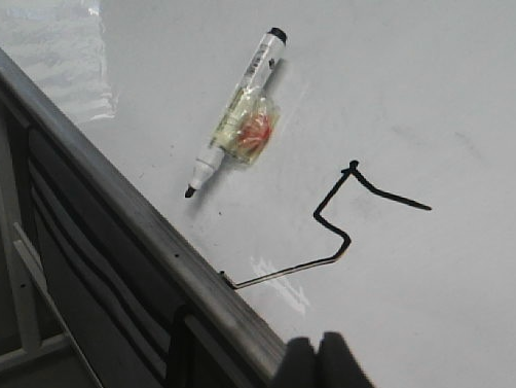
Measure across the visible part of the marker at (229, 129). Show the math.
Physical span ≈ 12.8 cm
Endpoints: (198, 188), (284, 31)
Span in pixels = √((284 − 198)² + (188 − 31)²) = 179 px
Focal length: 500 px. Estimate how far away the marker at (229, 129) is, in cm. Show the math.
Depth = focal length × physical span ÷ span in pixels = 500 × 12.8 ÷ 179 = 35.8 cm
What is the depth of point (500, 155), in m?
0.269
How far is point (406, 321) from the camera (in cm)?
26.3
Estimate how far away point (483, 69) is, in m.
0.293
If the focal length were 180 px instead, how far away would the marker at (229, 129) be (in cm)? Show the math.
Depth = focal length × physical span ÷ span in pixels = 180 × 12.8 ÷ 179 = 12.9 cm
